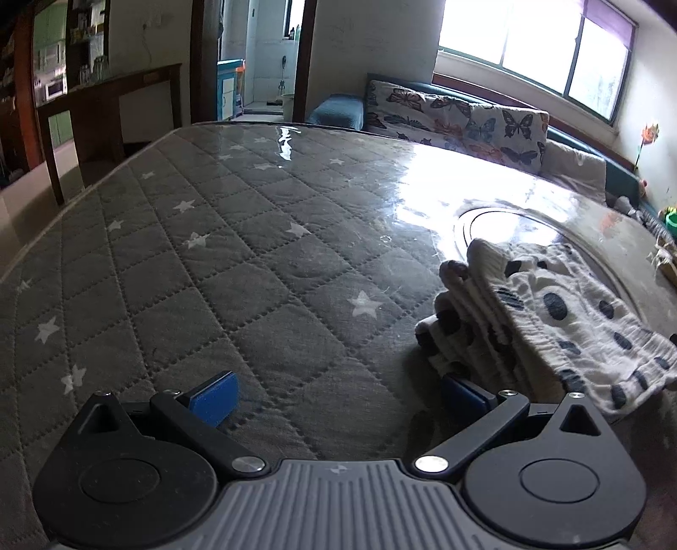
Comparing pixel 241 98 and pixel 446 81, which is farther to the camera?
pixel 241 98

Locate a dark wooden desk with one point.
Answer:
(110,110)

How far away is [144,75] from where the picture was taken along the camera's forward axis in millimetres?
1220

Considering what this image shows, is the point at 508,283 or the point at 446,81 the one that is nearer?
the point at 508,283

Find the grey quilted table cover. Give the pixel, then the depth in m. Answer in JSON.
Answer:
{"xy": [237, 262], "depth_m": 0.224}

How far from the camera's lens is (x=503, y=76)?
1.805 metres

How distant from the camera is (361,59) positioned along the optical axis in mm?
1505

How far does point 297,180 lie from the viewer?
33.3 centimetres

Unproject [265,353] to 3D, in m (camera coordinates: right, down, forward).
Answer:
(-0.042, 0.032, 0.174)

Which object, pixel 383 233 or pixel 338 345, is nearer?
pixel 338 345

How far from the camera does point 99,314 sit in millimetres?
173

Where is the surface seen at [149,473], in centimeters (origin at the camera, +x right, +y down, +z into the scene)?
(-4.0, 3.7, 5.0)

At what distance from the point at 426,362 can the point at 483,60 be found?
286.9 centimetres

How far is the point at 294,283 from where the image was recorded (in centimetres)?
21.7

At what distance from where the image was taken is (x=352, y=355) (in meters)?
0.180

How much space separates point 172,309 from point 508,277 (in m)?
0.214

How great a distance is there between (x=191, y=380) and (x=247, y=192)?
0.214 m

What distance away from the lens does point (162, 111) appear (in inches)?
68.39
